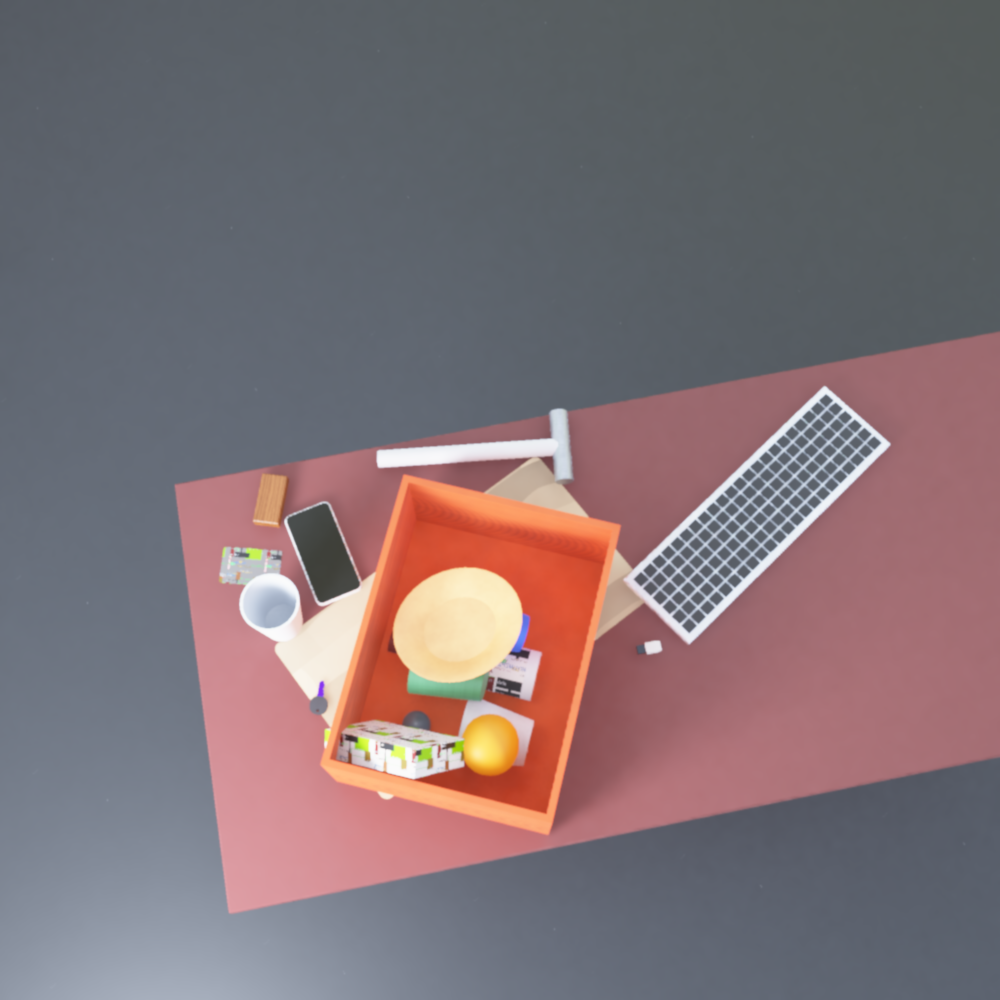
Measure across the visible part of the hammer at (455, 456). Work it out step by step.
Real span ≈ 28.3 cm
Edge pixels: (378, 464), (569, 446)
Span in pixels = √((569 - 378)² + (464 - 446)²) = 192 px
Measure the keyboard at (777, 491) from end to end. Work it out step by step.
Real span ≈ 43.3 cm
Edge pixels: (655, 612), (856, 414)
Span in pixels = √((856 - 655)² + (612 - 414)²) = 282 px
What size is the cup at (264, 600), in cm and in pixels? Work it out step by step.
Real span ≈ 9.0 cm
Edge pixels: (245, 588), (301, 622)
Span in pixels = √((301 - 245)² + (622 - 588)²) = 66 px
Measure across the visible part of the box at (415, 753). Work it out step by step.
Real span ≈ 16.3 cm
Edge pixels: (340, 737), (463, 763)
Span in pixels = √((463 - 340)² + (763 - 737)²) = 126 px
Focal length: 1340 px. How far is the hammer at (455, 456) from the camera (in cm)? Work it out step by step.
Distance from the camera = focal length × real span / span in pixels = 1340 × 28.3 / 192 = 197.5 cm
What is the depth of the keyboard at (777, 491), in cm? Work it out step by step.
Distance from the camera = focal length × real span / span in pixels = 1340 × 43.3 / 282 = 205.8 cm
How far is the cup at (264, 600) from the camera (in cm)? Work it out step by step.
Distance from the camera = focal length × real span / span in pixels = 1340 × 9.0 / 66 = 182.7 cm
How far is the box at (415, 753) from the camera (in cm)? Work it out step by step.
Distance from the camera = focal length × real span / span in pixels = 1340 × 16.3 / 126 = 173.3 cm
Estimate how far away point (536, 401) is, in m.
2.799
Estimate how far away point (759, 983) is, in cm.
243.1
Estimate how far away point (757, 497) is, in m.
1.961
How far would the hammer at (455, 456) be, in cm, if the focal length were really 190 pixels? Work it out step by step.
Distance from the camera = focal length × real span / span in pixels = 190 × 28.3 / 192 = 28.0 cm
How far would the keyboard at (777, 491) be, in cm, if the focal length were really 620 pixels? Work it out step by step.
Distance from the camera = focal length × real span / span in pixels = 620 × 43.3 / 282 = 95.2 cm
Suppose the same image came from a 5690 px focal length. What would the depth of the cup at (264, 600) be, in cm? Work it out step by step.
Distance from the camera = focal length × real span / span in pixels = 5690 × 9.0 / 66 = 775.9 cm
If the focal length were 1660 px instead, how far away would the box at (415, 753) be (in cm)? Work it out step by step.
Distance from the camera = focal length × real span / span in pixels = 1660 × 16.3 / 126 = 214.7 cm
